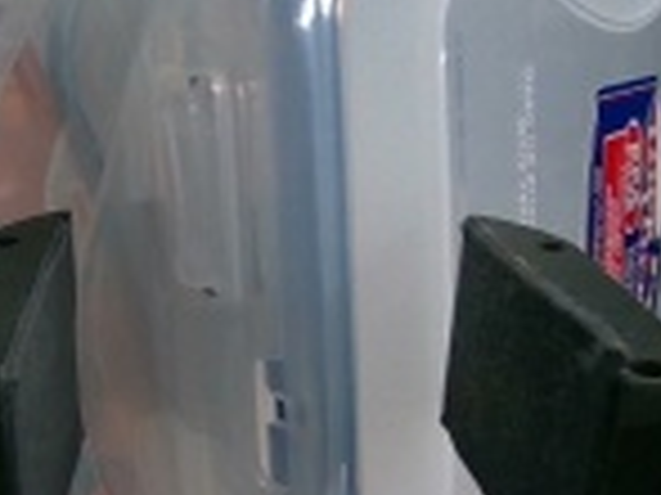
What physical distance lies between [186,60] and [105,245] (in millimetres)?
36

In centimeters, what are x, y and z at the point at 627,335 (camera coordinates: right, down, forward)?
(2.6, 0.8, 9.0)

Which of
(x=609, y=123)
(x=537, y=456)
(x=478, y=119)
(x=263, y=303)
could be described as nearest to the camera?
(x=537, y=456)

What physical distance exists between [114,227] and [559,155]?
4.02 inches

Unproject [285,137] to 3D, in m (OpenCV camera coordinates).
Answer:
(-0.005, -0.012, 0.112)

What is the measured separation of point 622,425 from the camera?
0.273 ft

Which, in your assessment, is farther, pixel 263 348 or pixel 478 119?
pixel 478 119

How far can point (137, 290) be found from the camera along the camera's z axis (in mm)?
139

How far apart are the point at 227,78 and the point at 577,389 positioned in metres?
0.054

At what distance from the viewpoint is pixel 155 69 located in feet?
0.416

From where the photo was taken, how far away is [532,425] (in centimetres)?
9.8

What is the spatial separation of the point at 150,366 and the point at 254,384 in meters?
0.023

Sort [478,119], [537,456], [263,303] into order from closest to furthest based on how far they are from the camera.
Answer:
[537,456] < [263,303] < [478,119]

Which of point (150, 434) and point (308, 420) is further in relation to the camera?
point (150, 434)

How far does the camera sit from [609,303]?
0.314ft

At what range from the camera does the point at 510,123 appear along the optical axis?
7.38 inches

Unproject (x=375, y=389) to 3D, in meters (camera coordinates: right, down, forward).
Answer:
(0.006, 0.020, 0.135)

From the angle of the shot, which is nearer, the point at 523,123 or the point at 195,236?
the point at 195,236

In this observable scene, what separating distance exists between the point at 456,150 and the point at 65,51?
0.066m

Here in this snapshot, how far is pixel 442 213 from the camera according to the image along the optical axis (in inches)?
6.35

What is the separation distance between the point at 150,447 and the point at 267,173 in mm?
54

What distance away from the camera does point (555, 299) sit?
96mm

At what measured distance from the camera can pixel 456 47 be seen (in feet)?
0.537
